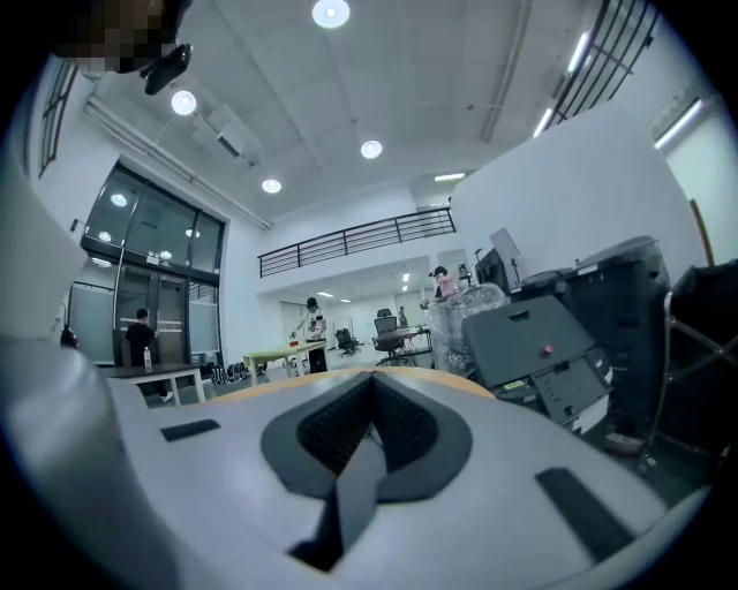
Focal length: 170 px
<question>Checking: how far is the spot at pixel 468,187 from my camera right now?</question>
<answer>About 118.2 inches.</answer>
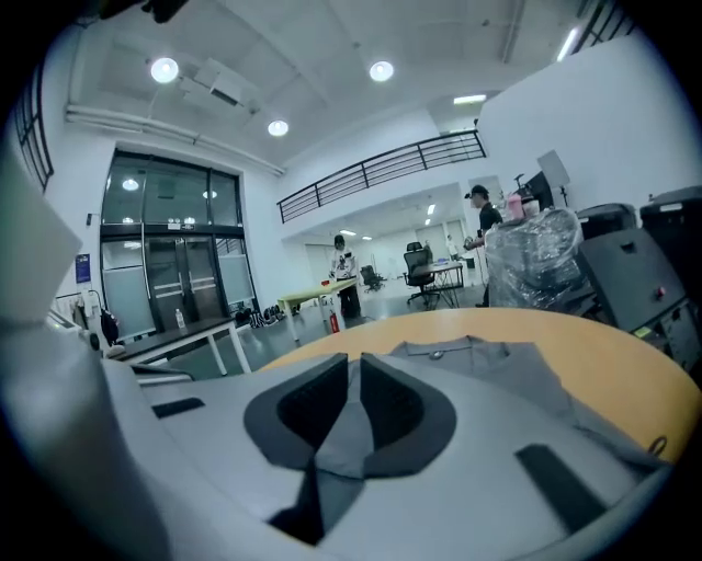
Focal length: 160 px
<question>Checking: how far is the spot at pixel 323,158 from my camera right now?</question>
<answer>About 173.9 inches.</answer>
